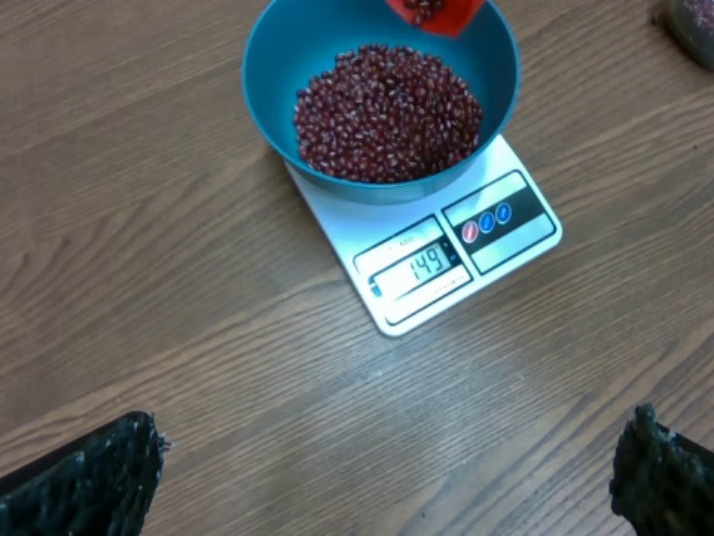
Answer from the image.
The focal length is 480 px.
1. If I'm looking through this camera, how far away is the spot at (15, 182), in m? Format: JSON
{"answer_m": 0.405}
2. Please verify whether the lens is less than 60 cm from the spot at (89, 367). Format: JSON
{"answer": true}
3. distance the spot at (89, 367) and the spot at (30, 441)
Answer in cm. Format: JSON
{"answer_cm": 5.8}
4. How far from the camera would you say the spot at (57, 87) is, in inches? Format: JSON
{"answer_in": 17.0}
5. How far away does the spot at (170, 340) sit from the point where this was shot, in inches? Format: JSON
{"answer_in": 13.9}
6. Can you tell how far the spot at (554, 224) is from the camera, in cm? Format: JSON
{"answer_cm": 34.3}
